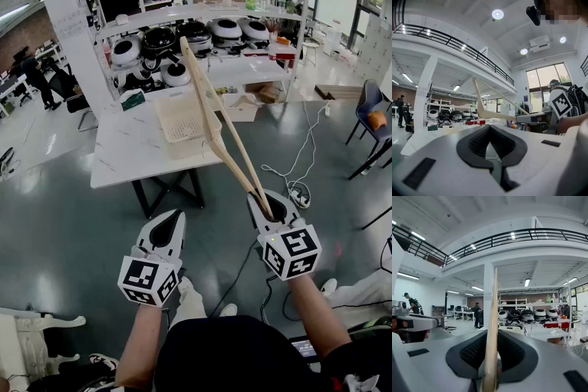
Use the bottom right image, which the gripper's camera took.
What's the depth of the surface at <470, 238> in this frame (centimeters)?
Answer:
342.6 cm.
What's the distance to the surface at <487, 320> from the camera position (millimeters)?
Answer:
1716 mm.
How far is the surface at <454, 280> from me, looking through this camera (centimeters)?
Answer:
340.4 cm.
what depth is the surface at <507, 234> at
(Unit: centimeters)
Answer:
202.3 cm.
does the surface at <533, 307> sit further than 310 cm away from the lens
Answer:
Yes.
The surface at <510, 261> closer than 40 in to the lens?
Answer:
No.
